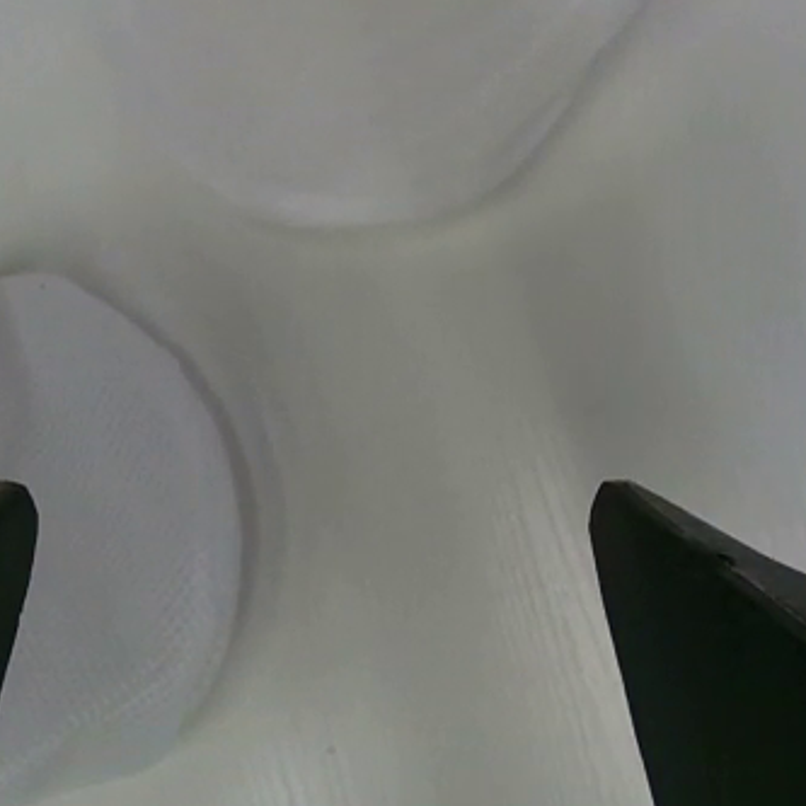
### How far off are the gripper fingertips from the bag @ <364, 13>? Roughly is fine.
The fingertips are 20 centimeters from the bag @ <364, 13>.

